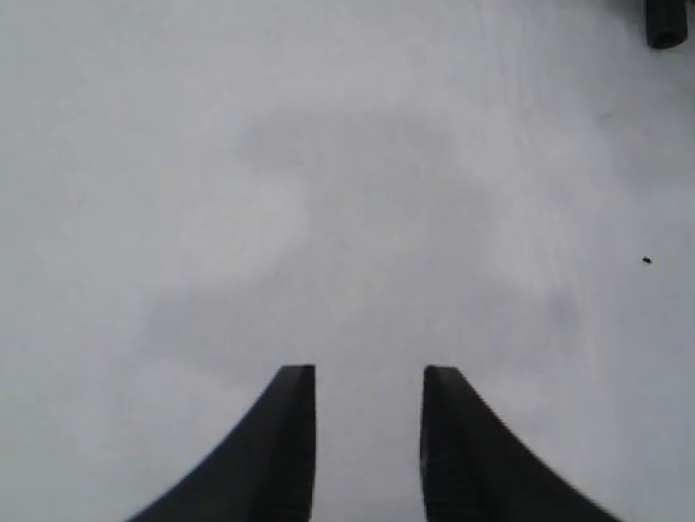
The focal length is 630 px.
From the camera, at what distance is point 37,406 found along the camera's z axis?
0.861 ft

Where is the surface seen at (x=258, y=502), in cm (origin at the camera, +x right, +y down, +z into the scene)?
(-1.0, 2.7, 7.4)

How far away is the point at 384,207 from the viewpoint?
30.2 centimetres

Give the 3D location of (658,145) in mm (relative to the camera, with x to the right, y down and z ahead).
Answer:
(161, -60, 325)

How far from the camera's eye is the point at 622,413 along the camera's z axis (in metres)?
0.281

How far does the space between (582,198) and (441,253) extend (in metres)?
0.079

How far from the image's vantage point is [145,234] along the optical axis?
0.288 metres

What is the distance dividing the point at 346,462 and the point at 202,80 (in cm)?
19.2

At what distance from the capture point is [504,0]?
34.5 centimetres

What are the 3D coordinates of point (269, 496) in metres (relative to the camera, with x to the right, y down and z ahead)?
(-0.009, 0.027, 0.076)

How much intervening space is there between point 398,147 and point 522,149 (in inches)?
2.48

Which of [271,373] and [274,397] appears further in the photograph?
[271,373]

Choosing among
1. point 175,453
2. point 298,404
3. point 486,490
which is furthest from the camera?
point 175,453

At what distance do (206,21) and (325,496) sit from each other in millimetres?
235

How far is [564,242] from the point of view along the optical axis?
30.4 centimetres

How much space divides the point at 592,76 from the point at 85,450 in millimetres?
301

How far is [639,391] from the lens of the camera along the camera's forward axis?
0.285 metres

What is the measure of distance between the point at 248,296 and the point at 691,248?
0.706 ft

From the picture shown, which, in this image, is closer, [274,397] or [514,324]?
[274,397]

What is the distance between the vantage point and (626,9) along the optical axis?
0.349m

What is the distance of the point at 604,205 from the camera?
0.312m

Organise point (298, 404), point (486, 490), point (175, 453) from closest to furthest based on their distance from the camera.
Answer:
point (486, 490) < point (298, 404) < point (175, 453)

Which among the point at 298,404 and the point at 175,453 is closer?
the point at 298,404
